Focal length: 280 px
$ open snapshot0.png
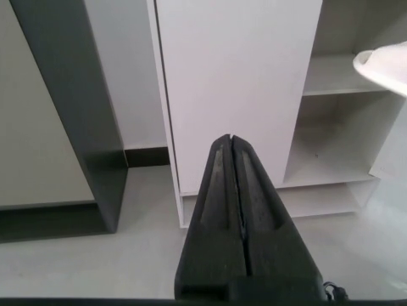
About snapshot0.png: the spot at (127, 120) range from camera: 893 millimetres
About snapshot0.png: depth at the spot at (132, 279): 687 millimetres
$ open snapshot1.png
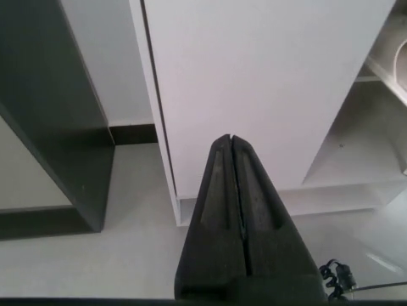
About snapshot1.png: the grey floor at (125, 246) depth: 662 millimetres
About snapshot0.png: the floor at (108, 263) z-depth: 717 millimetres
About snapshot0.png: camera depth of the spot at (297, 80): 527 millimetres
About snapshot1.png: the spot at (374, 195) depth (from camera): 699 millimetres
